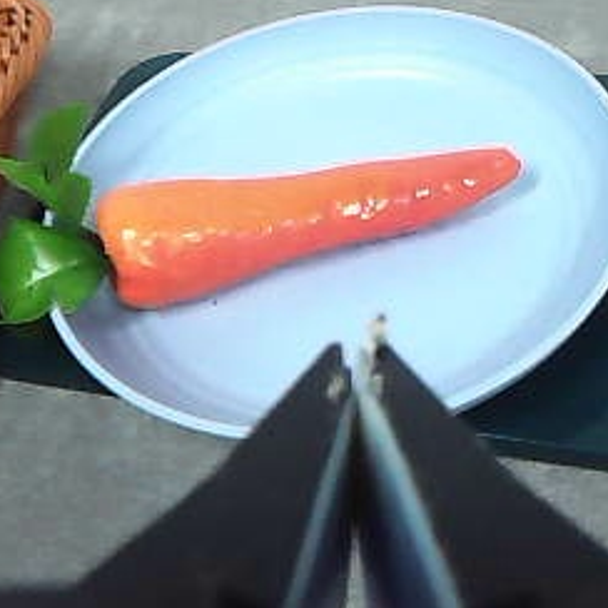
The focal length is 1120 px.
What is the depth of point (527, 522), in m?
0.088
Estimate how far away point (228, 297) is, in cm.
37.0
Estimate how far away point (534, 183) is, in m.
0.387
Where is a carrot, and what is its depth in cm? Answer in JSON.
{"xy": [183, 240], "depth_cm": 34.7}
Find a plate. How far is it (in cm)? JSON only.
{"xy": [482, 295], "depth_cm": 35.5}
